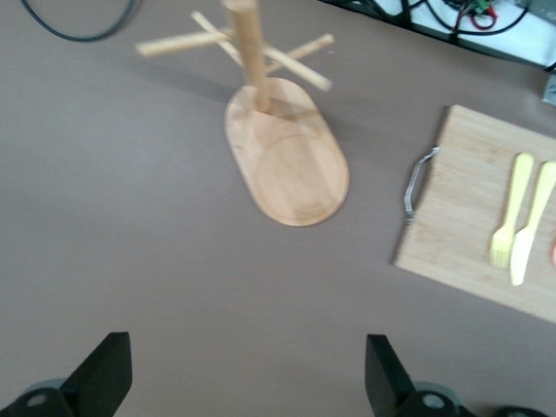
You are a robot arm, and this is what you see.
1. How far away from the viewer does the wooden mug tree located at <270, 120> sit? Use cm. Just the number.
56.5
2. For this image, determine the depth of point <55, 21>. Use cm. Just the number.
58.5
3. For point <415, 403> and point <409, 20>, which is farther from the camera?
point <409, 20>
4. how far away is point <419, 7> from the camera in this shot
Use cm. Just the number.
57.9
